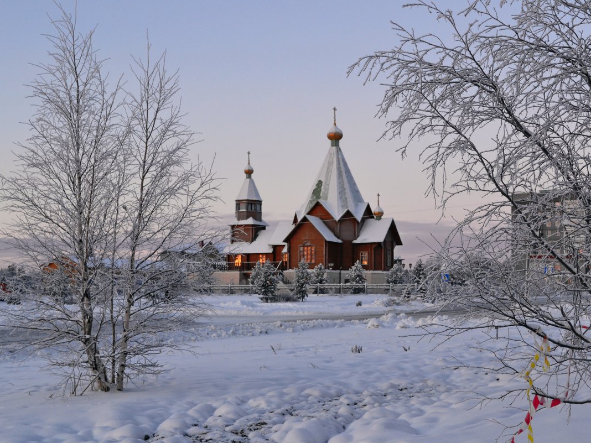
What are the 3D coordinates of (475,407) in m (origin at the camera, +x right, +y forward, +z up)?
(2.28, 6.67, -2.36)

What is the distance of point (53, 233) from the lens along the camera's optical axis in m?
7.13

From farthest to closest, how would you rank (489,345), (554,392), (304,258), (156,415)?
(304,258) → (489,345) → (554,392) → (156,415)

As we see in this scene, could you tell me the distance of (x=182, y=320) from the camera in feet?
24.6

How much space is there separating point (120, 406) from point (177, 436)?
1.17m

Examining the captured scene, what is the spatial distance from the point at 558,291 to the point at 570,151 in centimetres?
108

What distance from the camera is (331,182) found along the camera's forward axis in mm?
45522

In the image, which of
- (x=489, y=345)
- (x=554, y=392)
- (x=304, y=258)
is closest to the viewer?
(x=554, y=392)

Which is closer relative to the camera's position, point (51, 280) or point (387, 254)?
point (51, 280)

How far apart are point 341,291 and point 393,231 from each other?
10050 mm

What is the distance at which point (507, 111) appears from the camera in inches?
156

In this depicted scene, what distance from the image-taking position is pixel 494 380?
8.59m

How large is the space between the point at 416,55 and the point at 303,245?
40715 millimetres

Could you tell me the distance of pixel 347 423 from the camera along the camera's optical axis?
246 inches

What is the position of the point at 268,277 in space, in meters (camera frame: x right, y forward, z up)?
(-1.57, 31.00, -3.27)

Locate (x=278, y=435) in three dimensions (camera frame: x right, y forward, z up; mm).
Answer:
(-182, 5718, -2314)

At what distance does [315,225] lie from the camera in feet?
143

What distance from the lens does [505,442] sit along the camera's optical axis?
5.17 m

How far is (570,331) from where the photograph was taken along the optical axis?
4.03 metres

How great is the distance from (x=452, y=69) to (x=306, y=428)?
399 centimetres

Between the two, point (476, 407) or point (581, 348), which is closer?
point (581, 348)

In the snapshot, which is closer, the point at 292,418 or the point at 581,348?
the point at 581,348

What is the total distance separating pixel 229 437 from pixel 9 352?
828 cm
